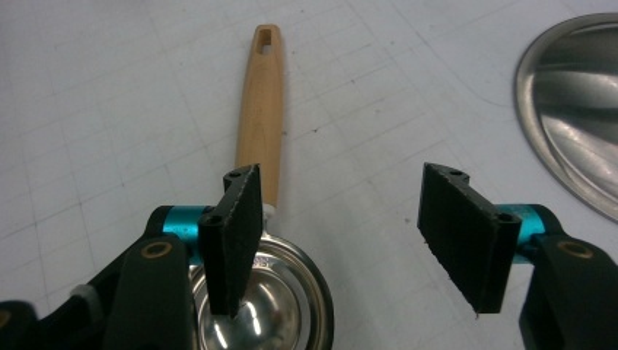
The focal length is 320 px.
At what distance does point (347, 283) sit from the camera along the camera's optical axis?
14.4 centimetres

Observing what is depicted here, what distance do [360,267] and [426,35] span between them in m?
0.15

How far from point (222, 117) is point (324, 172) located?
0.222 feet

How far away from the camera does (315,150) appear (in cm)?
17.1

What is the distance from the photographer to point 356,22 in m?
0.20

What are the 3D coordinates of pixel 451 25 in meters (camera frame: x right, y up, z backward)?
(0.091, 0.095, -0.199)

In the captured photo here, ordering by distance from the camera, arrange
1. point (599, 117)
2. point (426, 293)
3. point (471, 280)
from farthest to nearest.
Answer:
point (599, 117), point (426, 293), point (471, 280)

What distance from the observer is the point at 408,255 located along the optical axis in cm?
14.8

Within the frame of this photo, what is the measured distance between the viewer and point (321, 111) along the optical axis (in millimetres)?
180

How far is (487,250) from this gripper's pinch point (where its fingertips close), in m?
0.05

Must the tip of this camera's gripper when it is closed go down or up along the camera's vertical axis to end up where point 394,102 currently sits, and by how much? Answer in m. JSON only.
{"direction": "up", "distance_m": 0.050}

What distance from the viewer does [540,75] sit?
0.18 metres

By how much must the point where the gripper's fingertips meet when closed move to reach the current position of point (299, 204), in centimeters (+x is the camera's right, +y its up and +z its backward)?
(-1.3, -0.6, -4.7)

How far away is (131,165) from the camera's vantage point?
17.2 cm

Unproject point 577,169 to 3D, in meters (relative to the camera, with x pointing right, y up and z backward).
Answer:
(0.134, 0.003, -0.156)

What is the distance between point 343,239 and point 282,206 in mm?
35

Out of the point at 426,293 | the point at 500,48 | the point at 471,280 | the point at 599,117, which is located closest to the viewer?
the point at 471,280

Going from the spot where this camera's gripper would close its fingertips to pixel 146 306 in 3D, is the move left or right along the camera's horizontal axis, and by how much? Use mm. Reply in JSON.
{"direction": "left", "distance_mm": 33}

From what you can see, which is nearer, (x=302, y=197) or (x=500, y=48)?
(x=302, y=197)

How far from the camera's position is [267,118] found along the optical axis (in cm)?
16.0

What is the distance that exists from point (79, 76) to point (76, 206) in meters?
0.09

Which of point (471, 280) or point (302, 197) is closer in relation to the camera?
point (471, 280)

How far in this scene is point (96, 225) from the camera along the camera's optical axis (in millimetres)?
160

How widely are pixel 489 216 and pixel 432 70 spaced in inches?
5.58

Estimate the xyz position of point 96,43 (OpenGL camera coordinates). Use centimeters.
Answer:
(-13.9, 8.8, -20.7)
